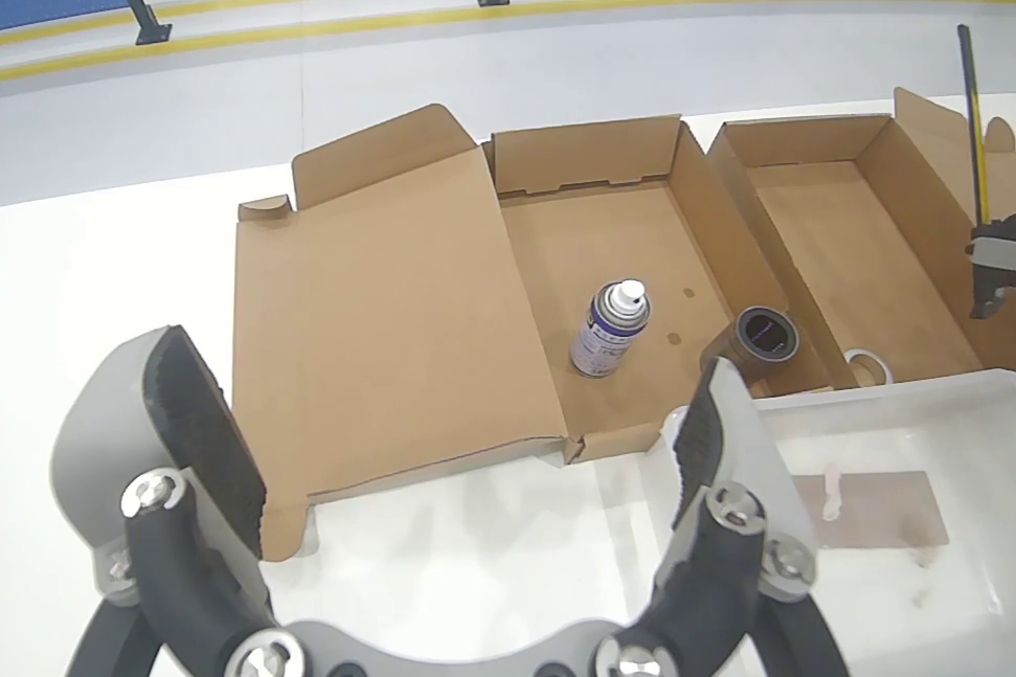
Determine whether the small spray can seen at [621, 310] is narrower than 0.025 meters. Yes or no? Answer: no
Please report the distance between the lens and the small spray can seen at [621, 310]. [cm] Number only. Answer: 36.6
